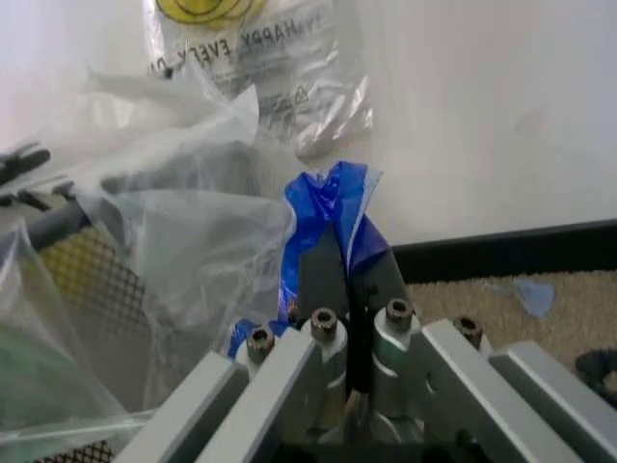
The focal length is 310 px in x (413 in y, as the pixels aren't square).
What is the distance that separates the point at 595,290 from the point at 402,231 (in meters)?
0.215

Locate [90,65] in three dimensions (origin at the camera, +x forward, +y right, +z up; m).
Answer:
(0.536, -0.372, 0.220)

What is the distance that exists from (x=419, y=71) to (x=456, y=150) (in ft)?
0.276

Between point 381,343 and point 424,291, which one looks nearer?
point 381,343

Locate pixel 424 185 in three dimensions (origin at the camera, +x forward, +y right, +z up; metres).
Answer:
(0.402, 0.155, 0.047)

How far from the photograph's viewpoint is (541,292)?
366mm

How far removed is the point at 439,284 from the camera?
1.405ft

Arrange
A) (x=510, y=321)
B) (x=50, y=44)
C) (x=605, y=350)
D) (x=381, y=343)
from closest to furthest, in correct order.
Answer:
1. (x=381, y=343)
2. (x=605, y=350)
3. (x=510, y=321)
4. (x=50, y=44)

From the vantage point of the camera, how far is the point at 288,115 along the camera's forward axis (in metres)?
0.412

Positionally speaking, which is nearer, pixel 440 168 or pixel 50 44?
pixel 440 168

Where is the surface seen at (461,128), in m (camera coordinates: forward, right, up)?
(0.368, 0.186, 0.094)

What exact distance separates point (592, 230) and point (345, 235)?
0.394m

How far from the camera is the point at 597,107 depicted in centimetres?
32.0

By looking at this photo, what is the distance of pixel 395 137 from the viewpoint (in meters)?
0.395

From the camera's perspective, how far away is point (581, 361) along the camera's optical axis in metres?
0.293

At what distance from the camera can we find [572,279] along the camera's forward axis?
363mm

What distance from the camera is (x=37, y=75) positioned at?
0.591m

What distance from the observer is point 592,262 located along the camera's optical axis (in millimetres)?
358

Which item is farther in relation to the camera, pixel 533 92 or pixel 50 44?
pixel 50 44

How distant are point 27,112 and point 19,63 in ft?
0.241

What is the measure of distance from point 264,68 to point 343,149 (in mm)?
128

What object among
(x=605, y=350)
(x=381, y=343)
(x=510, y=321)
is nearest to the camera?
(x=381, y=343)

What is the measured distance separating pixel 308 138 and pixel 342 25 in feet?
0.357
